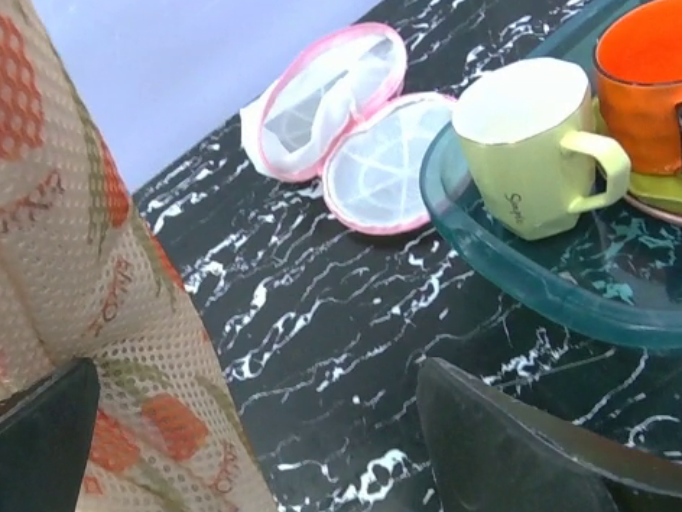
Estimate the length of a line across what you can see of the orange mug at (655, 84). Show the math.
Actual size ~ 11.3 cm
Edges: (655, 0), (655, 174)
Size in pixels = 174 - 0 = 174 px
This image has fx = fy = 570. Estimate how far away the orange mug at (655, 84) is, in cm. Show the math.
Depth = focal length * actual size / size in pixels = 570 * 11.3 / 174 = 37.0 cm
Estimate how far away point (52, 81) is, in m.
0.11
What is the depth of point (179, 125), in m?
0.82
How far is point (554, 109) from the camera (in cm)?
35.0
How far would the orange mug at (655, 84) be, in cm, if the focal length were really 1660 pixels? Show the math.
Depth = focal length * actual size / size in pixels = 1660 * 11.3 / 174 = 107.8 cm
